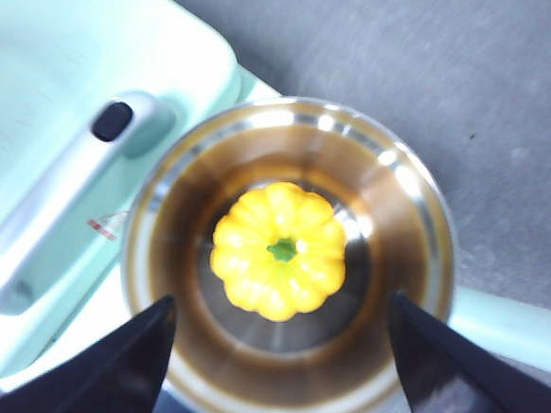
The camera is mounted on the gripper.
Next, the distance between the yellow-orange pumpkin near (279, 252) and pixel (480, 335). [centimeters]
11.3 centimeters
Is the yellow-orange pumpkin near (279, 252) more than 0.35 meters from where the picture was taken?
no
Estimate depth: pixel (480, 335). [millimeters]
222 millimeters
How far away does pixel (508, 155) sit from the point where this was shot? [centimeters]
35.4 centimeters
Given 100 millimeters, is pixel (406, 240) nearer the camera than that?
no
